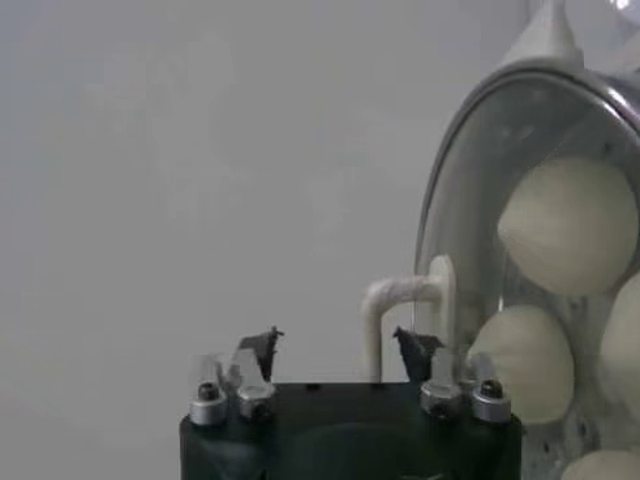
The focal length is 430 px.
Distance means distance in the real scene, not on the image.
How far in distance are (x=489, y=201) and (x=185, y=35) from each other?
49.5 cm

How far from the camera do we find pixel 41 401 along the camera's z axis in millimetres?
488

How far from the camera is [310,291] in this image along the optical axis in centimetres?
53.8

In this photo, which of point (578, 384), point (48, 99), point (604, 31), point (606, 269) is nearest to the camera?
point (606, 269)

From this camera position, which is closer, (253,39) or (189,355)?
(189,355)

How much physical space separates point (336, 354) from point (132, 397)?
248mm

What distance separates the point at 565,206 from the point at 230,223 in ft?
1.313

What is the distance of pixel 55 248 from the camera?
1.695 ft

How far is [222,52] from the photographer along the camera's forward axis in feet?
1.927

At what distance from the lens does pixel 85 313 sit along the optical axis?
509mm

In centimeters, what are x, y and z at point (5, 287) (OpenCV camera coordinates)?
(-37.6, 5.7, 50.3)

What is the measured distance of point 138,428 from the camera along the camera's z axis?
49.6 centimetres

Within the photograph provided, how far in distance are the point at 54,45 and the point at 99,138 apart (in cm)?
14.8

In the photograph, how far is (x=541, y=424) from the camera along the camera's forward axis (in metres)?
0.274

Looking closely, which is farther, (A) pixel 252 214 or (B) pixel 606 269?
(A) pixel 252 214

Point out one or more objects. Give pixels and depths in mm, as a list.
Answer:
- cover (469, 247): 312 mm

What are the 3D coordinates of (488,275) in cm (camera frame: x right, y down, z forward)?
(12.2, 2.6, 31.3)

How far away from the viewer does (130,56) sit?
0.574 m
